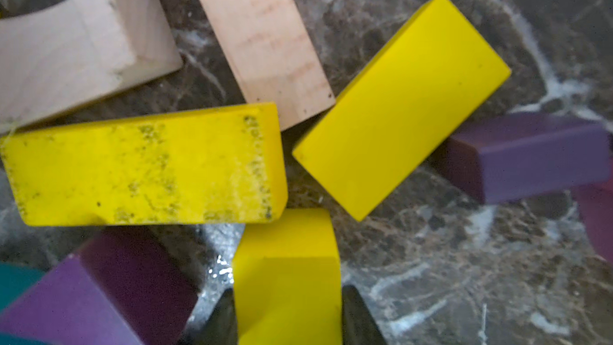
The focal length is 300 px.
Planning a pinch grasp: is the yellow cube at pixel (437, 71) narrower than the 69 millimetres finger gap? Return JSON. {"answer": true}
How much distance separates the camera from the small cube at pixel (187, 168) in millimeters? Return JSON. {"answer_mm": 82}
